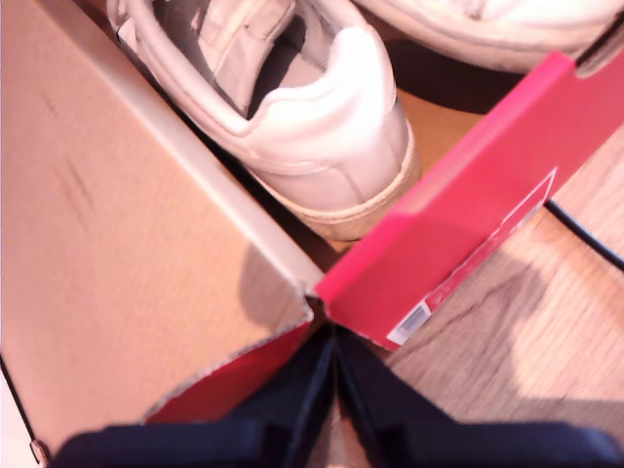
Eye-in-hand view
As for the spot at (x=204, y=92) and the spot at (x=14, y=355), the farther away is the spot at (x=14, y=355).
